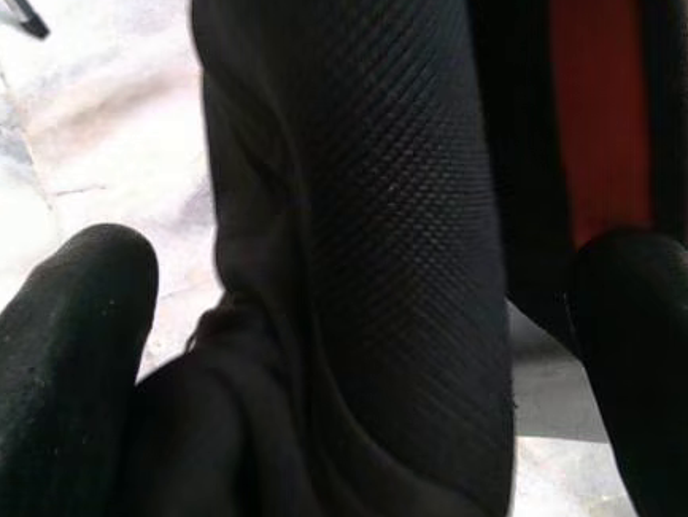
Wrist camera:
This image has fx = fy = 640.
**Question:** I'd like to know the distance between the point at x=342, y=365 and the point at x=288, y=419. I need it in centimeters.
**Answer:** ~0.9 cm.

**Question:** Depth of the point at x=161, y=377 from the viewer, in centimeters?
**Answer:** ~8.5 cm.

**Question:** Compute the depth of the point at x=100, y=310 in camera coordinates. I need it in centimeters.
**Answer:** ~7.8 cm.

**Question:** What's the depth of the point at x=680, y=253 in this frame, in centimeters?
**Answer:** ~8.7 cm.

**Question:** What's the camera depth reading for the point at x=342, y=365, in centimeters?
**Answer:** ~7.4 cm.

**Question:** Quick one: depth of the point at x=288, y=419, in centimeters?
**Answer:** ~7.5 cm.

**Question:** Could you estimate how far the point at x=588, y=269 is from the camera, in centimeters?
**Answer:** ~9.4 cm.

